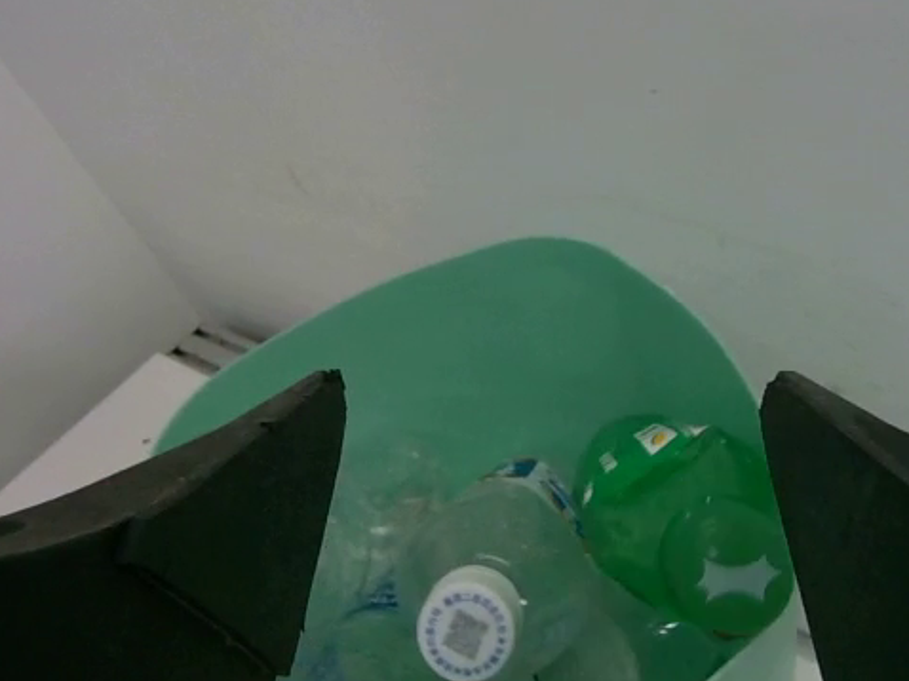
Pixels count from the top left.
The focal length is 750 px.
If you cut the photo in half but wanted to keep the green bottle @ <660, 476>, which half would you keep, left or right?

right

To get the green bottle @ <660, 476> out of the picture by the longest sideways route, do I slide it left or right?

left

